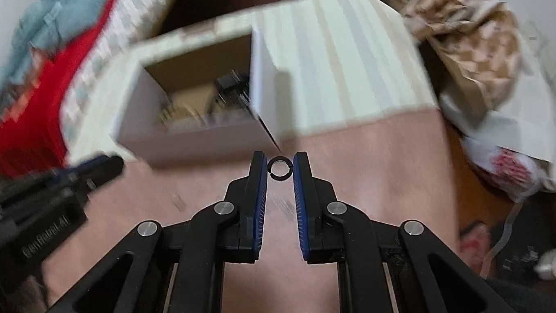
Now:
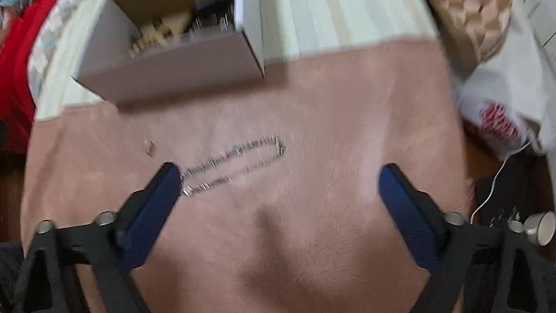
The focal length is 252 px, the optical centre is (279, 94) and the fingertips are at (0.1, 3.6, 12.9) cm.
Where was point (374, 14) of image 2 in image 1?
[375, 87]
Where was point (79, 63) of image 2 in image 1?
[117, 128]
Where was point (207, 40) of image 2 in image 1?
[229, 125]
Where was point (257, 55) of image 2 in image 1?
[272, 134]
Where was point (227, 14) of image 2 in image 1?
[245, 91]
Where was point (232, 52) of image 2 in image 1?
[250, 131]
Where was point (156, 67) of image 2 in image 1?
[185, 141]
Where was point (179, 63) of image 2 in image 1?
[205, 139]
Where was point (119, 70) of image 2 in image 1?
[153, 140]
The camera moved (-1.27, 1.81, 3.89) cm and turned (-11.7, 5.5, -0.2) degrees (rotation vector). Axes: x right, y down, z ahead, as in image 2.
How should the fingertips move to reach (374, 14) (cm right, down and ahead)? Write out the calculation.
Same point in image 1: (375, 87)
Lens distortion: too large to triangulate
Estimated depth ≈ 23.4 cm
Right of the camera ≈ 9.7 cm
Down from the camera ≈ -8.2 cm
From the fingertips = (right, down, depth) − fingertips = (9.7, -8.2, 23.4) − (0.1, 3.6, 12.9) = (9.6, -11.8, 10.5) cm
Would the fingertips close on that exact spot? no
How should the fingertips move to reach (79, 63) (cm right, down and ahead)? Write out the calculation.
Same point in image 1: (117, 128)
Lens distortion: too large to triangulate
Estimated depth ≈ 19.1 cm
Right of the camera ≈ -19.9 cm
Down from the camera ≈ -3.1 cm
From the fingertips = (right, down, depth) − fingertips = (-19.9, -3.1, 19.1) − (0.1, 3.6, 12.9) = (-20.0, -6.7, 6.2) cm
Would the fingertips close on that exact spot? no
